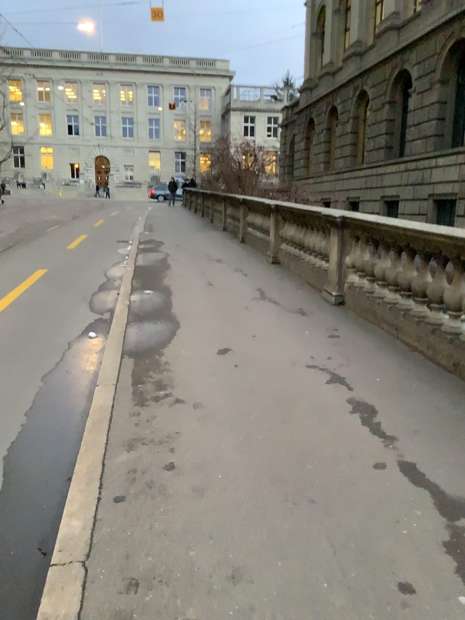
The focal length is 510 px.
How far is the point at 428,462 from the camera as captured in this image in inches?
107

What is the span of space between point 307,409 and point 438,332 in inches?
57.4

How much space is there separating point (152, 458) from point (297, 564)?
3.50 ft

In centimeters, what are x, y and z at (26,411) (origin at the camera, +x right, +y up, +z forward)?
(-143, -76, 357)

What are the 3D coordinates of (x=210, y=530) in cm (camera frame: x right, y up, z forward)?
(-9, -99, 224)

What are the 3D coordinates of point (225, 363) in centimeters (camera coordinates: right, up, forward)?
(-5, -50, 424)

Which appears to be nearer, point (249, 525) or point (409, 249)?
point (249, 525)

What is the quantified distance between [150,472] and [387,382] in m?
1.94

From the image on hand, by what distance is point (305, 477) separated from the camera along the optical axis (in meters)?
2.63

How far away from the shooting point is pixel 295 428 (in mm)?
3148

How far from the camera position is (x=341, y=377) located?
3889mm

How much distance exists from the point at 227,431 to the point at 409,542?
126 cm

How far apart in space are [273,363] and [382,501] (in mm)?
1885

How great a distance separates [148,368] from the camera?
4.16 metres

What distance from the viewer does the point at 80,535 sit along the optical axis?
87.6 inches

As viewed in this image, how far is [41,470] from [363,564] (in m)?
1.79

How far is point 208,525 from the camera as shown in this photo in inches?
89.4

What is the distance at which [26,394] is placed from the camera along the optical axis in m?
3.84

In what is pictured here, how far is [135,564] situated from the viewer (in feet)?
6.70
